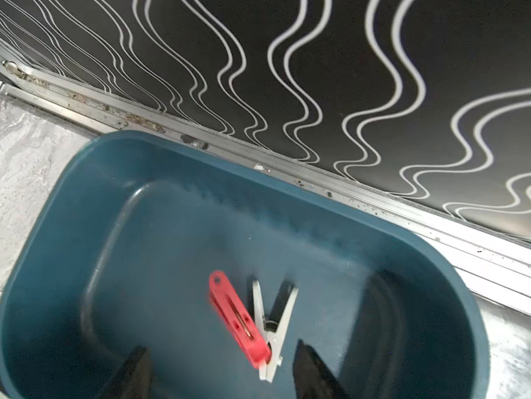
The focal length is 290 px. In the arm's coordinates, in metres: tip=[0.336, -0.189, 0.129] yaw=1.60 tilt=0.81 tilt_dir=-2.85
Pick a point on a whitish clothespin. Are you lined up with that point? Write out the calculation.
Whitish clothespin: at (283, 326)
Going straight down, the gripper lands at: (268, 332)
Gap right in the picture: about 0.009 m
Gap up in the picture: about 0.004 m
Picture right, in the arm's axes = (cos(yaw), sin(yaw)) = (cos(1.60), sin(1.60)) = (-0.029, 1.000)
Picture up, in the arm's axes = (-sin(yaw), cos(yaw)) = (-1.000, -0.029)
Move = gap right * picture right + gap up * picture up = 0.009 * (-0.029, 1.000) + 0.004 * (-1.000, -0.029) = (-0.004, 0.009) m
Target = tip + move = (0.336, -0.189) + (-0.004, 0.009) = (0.332, -0.180) m
Length of the move = sqrt((-0.004)^2 + 0.009^2) = 0.010 m
Lined up (within 0.02 m)? 0.010 < 0.02, so yes
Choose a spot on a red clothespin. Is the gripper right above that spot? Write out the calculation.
Red clothespin: at (238, 320)
Going straight down, the gripper lands at: (268, 332)
Gap right in the picture: about -0.019 m
Gap up in the picture: about 0.007 m
Picture right, in the arm's axes = (cos(yaw), sin(yaw)) = (cos(1.60), sin(1.60)) = (-0.029, 1.000)
Picture up, in the arm's axes = (-sin(yaw), cos(yaw)) = (-1.000, -0.029)
Move = gap right * picture right + gap up * picture up = -0.019 * (-0.029, 1.000) + 0.007 * (-1.000, -0.029) = (-0.006, -0.019) m
Target = tip + move = (0.336, -0.189) + (-0.006, -0.019) = (0.330, -0.208) m
Length of the move = sqrt((-0.006)^2 + (-0.019)^2) = 0.01992 m
Lined up (within 0.02 m)? 0.01992 < 0.02, so yes
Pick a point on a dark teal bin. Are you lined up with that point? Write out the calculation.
Dark teal bin: at (72, 194)
Going straight down, the gripper lands at: (268, 332)
Gap right in the picture: about -0.130 m
Gap up in the picture: about 0.083 m
Picture right, in the arm's axes = (cos(yaw), sin(yaw)) = (cos(1.60), sin(1.60)) = (-0.029, 1.000)
Picture up, in the arm's axes = (-sin(yaw), cos(yaw)) = (-1.000, -0.029)
Move = gap right * picture right + gap up * picture up = -0.130 * (-0.029, 1.000) + 0.083 * (-1.000, -0.029) = (-0.079, -0.132) m
Target = tip + move = (0.336, -0.189) + (-0.079, -0.132) = (0.257, -0.321) m
Length of the move = sqrt((-0.079)^2 + (-0.132)^2) = 0.154 m
Lined up (within 0.02 m)? 0.154 >= 0.02, so no
